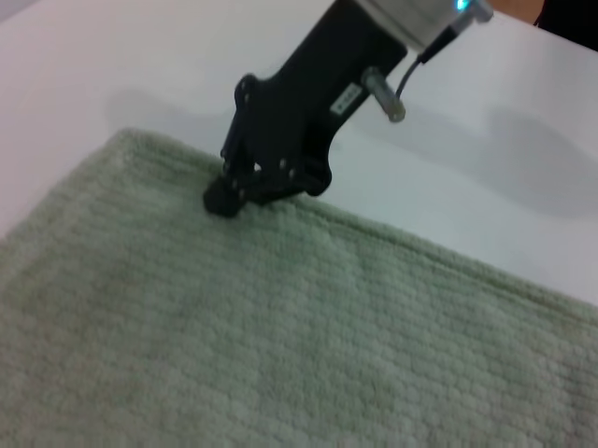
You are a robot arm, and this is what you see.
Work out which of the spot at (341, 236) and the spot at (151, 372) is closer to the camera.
The spot at (151, 372).
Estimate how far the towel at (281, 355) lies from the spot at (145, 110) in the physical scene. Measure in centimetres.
Approx. 21.7 cm.
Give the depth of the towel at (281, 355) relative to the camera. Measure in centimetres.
Approx. 29.4 cm.
